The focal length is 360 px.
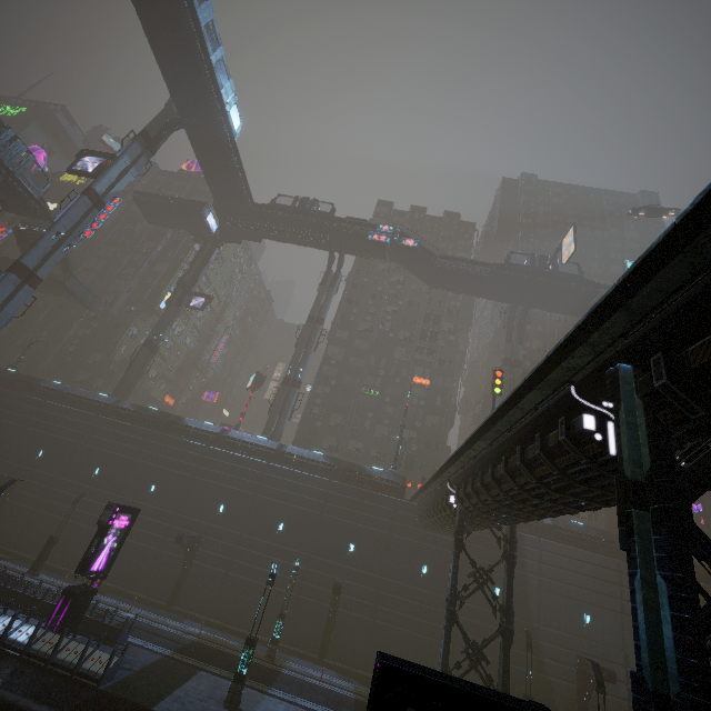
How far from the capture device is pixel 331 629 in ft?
86.1

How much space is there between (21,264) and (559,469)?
1444 inches

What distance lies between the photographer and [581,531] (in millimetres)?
30000

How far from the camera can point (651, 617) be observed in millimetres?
5527

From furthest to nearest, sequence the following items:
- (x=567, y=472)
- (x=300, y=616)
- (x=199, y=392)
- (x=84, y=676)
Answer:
1. (x=199, y=392)
2. (x=300, y=616)
3. (x=84, y=676)
4. (x=567, y=472)

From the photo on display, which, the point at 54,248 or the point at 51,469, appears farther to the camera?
the point at 51,469

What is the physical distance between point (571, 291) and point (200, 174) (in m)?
71.4

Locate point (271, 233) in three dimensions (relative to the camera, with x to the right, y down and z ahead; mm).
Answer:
(-11325, -16425, 48000)

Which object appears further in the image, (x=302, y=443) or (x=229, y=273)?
(x=229, y=273)

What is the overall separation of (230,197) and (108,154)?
1373 cm

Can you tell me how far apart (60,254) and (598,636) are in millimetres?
51688

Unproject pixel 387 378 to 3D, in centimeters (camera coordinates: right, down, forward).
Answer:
(435, 313, 4884)

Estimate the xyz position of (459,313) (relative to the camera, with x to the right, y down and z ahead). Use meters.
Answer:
(15.78, -6.33, 54.00)

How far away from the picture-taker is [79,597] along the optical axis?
16.7 m

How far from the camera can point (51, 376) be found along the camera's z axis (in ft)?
156

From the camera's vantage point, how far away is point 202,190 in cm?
6838

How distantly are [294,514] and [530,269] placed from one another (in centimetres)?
3606

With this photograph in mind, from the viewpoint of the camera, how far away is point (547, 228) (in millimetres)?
62344

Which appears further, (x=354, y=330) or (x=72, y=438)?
(x=354, y=330)

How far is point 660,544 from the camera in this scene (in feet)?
18.2

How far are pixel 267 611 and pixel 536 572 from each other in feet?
69.5

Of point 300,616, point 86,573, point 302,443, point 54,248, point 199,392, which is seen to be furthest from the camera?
point 199,392

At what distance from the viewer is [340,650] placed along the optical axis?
26.0 m
